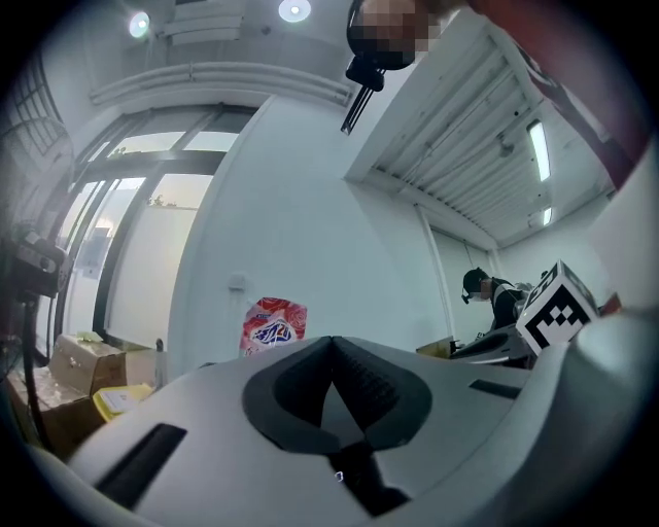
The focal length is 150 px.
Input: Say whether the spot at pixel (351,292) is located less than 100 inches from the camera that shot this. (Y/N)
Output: Y
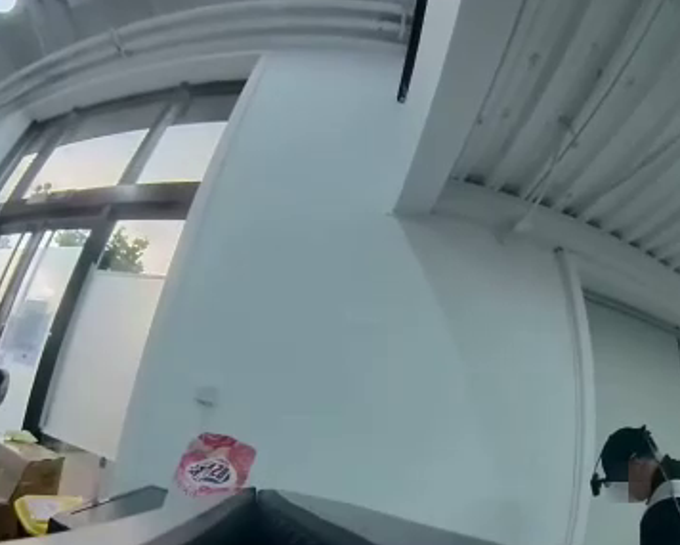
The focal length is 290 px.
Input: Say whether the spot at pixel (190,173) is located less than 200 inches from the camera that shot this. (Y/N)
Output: Y
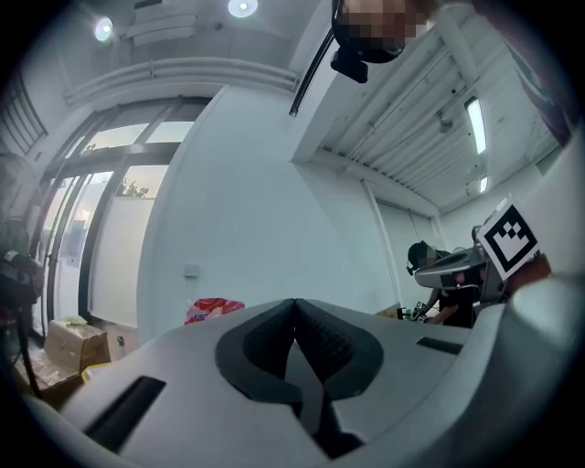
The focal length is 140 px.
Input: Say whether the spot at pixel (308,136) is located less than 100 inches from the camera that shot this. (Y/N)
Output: Y
